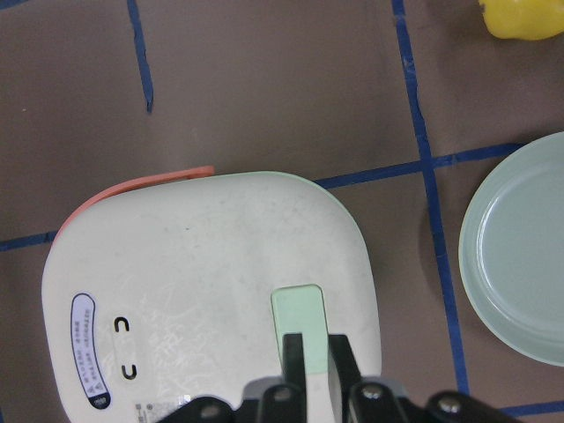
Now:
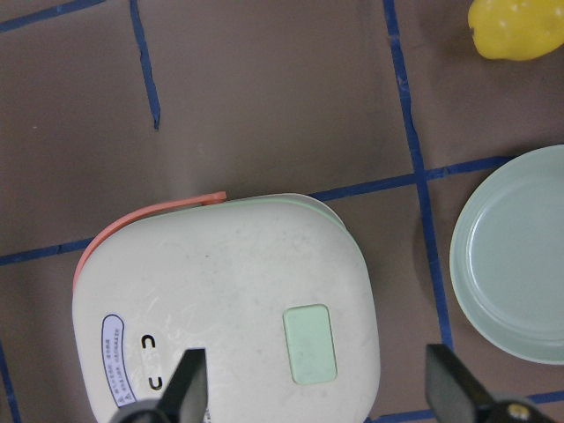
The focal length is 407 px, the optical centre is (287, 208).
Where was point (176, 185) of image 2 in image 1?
[169, 171]
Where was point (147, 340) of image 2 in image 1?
[120, 323]
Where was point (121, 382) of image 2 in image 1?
[91, 369]
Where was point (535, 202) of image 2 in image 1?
[551, 191]
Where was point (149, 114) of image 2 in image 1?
[142, 96]
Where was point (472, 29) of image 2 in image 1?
[483, 6]
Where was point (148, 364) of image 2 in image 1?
[121, 350]
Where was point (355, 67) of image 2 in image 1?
[358, 48]
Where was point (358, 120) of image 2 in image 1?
[361, 103]
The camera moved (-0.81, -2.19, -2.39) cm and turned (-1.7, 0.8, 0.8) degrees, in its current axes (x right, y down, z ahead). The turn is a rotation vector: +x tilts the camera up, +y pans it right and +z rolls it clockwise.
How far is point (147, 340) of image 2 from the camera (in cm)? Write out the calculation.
Same point in image 1: (120, 323)
Lens distortion: small
With the camera's turn undone = (120, 323) rotated by (1.7, -0.8, -0.8) degrees = (116, 313)
Disparity in x = 116 - 147 = -31 px
Pixels from centre = 116 - 287 = -171 px
Depth = (focal length * move right - pixels from centre * move ahead) / disparity = (407 * (-0.81) - (-171) * (-2.39)) / (-31) = (-329.67 - 408.69) / (-31) = -738.36 / (-31) = 23.8 cm
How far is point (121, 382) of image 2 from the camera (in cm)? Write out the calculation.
Same point in image 1: (91, 369)
Lens distortion: small
With the camera's turn undone = (91, 369) rotated by (1.7, -0.8, -0.8) degrees = (88, 359)
Disparity in x = 88 - 121 = -33 px
Pixels from centre = 88 - 287 = -199 px
Depth = (focal length * move right - pixels from centre * move ahead) / disparity = (407 * (-0.81) - (-199) * (-2.39)) / (-33) = (-329.67 - 475.61) / (-33) = -805.28 / (-33) = 24.4 cm
